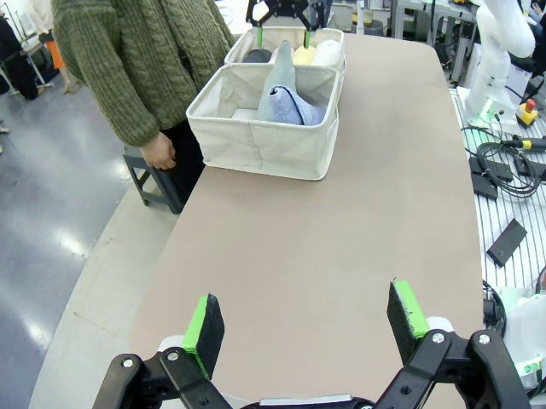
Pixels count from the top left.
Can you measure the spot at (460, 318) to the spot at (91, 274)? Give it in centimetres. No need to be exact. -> Best guess: 177 cm.
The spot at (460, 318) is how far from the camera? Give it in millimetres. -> Its depth is about 426 mm.
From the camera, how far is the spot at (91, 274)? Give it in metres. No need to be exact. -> 1.55 m from the camera.
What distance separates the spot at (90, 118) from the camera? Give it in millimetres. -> It's 2552 mm away.
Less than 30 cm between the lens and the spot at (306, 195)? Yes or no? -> no
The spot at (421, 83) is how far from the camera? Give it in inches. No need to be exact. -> It's 32 in away.
